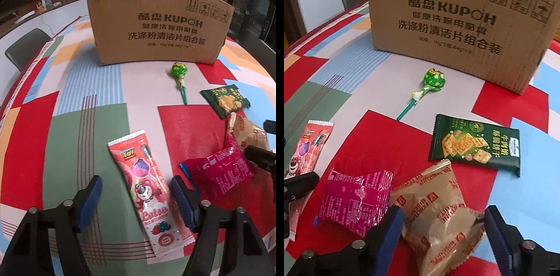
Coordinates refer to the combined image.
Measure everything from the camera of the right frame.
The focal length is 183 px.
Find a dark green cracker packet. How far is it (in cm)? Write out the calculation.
Position in the image: (475, 143)
Opposite edges: (432, 136), (520, 154)
Apparent span = √((520 - 432)² + (154 - 136)²) = 90 px
Physical span ≈ 8.5 cm
Depth = focal length · physical span / apparent span = 183 · 8.5 / 90 = 17.3 cm
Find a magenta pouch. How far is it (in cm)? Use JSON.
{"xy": [356, 199], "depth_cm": 11.0}
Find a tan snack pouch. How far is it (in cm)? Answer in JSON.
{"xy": [441, 223], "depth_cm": 10.7}
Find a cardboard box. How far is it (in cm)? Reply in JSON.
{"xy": [464, 24], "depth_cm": 15.7}
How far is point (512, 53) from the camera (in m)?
0.166
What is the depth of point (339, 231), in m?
0.127
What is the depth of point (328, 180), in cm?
12.0
